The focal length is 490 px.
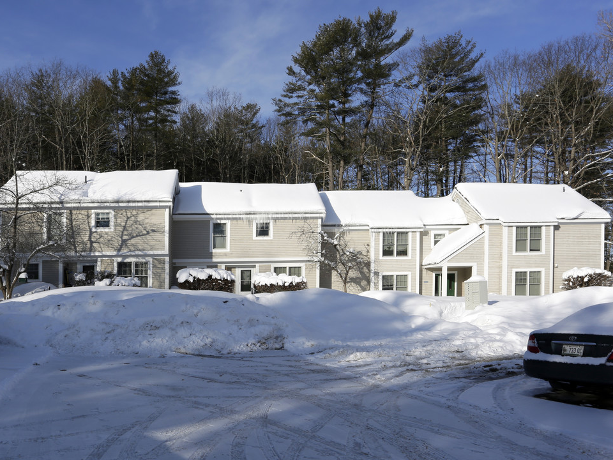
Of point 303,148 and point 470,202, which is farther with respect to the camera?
point 303,148

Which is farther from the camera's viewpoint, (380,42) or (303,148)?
(303,148)

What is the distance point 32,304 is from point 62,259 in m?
12.5

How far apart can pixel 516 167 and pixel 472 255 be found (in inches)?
698

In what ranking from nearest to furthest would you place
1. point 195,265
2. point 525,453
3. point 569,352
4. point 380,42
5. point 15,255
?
1. point 525,453
2. point 569,352
3. point 15,255
4. point 195,265
5. point 380,42

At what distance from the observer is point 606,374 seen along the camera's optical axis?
6557 mm

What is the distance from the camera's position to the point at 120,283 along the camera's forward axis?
22866mm

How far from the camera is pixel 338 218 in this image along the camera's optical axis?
28.7 meters

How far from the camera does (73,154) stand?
1505 inches

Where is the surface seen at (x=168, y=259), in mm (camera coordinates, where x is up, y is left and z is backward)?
(-1519, 7203, -25258)

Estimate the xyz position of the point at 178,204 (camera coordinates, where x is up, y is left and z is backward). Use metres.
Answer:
(1.43, 7.28, -27.44)

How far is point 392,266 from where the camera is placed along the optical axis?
2848cm

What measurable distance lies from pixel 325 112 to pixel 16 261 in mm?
24615

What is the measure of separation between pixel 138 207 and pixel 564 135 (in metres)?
33.0

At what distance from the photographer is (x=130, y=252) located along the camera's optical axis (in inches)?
989

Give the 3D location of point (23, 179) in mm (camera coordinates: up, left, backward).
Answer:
(2810, 15642, -26501)

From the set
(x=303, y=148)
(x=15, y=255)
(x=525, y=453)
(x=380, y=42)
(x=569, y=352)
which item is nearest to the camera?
(x=525, y=453)

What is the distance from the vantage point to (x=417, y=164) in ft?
137

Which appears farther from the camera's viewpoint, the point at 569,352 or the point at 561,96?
the point at 561,96

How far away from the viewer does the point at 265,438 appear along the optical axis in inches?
215

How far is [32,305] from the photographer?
12.9m

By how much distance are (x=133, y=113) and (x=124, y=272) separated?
18.9 meters

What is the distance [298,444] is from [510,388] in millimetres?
4323
